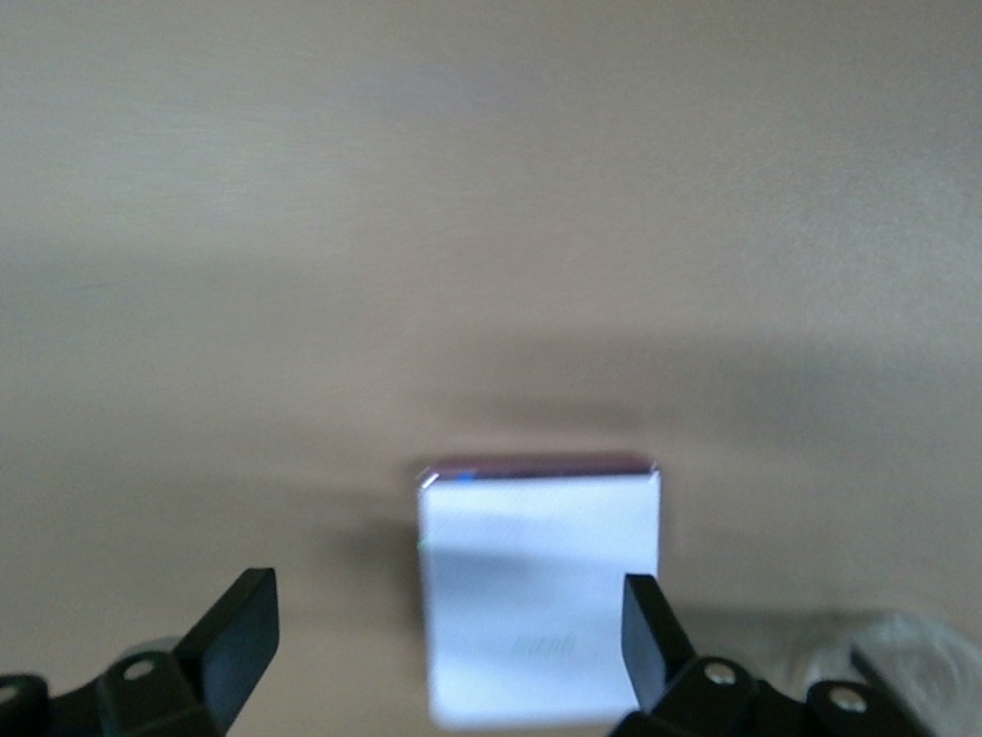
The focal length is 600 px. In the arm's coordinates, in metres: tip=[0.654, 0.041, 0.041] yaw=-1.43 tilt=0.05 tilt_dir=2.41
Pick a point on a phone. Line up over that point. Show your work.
Phone: at (530, 541)
Where the gripper would land: (463, 543)
Gap right in the picture ≈ 0.022 m
Gap up in the picture ≈ 0.000 m
Picture right, in the arm's axes = (cos(yaw), sin(yaw)) = (cos(-1.43), sin(-1.43)) = (0.140, -0.990)
Picture up, in the arm's axes = (-sin(yaw), cos(yaw)) = (0.990, 0.140)
Move = gap right · picture right + gap up · picture up = 0.022 · (0.140, -0.990) + 0.000 · (0.990, 0.140) = (0.003, -0.022) m
Target = tip + move = (0.654, 0.041) + (0.003, -0.022) = (0.657, 0.019) m
Distance to move = √(0.003² + (-0.022)²) = 0.022 m
Already lined up (within 0.02 m)? 0.022 ≥ 0.02, so no
